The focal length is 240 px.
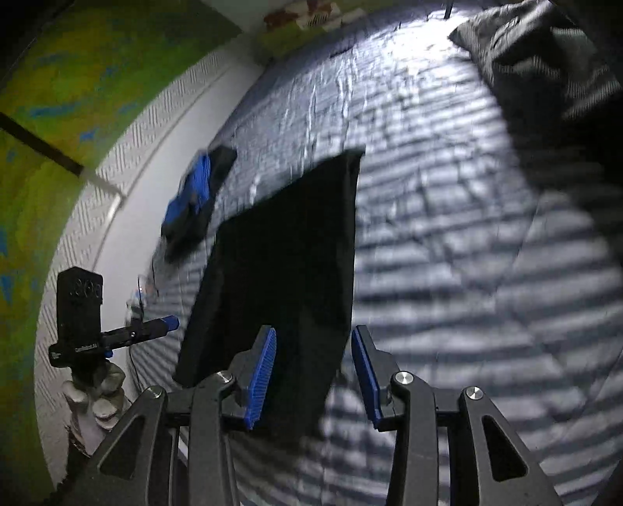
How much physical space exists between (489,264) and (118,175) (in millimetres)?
921

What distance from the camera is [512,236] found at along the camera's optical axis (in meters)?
0.112

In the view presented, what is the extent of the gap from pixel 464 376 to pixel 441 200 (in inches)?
4.81

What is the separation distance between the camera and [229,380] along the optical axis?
0.073 m

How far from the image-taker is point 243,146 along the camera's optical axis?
500 mm

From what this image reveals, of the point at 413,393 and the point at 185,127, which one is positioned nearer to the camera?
the point at 413,393

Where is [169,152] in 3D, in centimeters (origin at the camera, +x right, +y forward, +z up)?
(-57.7, 76.1, 46.1)

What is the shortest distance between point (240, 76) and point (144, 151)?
3.051 ft

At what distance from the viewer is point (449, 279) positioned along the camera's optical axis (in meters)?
0.132

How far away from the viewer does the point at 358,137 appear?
245 millimetres

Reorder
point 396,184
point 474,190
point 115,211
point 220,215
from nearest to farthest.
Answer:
point 474,190 → point 396,184 → point 220,215 → point 115,211

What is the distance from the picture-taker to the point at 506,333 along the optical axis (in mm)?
98

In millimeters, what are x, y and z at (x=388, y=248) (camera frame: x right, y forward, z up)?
(56, 168, 13)

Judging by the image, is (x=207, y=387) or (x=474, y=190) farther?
(x=474, y=190)

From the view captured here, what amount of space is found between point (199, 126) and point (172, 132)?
161 millimetres

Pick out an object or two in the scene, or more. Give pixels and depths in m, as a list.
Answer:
- bed [467,241]: 0.132 m

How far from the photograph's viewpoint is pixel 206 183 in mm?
407

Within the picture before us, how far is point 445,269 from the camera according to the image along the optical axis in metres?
0.135
